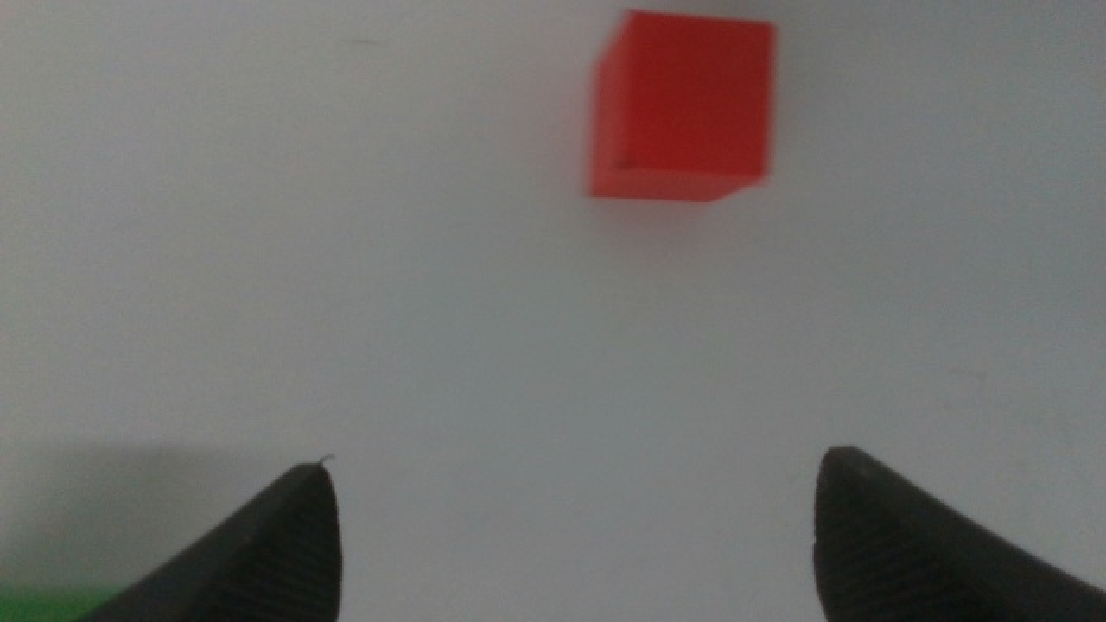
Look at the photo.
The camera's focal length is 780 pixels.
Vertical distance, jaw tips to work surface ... 6.6 in
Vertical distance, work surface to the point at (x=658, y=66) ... 2.4 in
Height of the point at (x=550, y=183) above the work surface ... 0.0 in
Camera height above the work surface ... 11.2 in
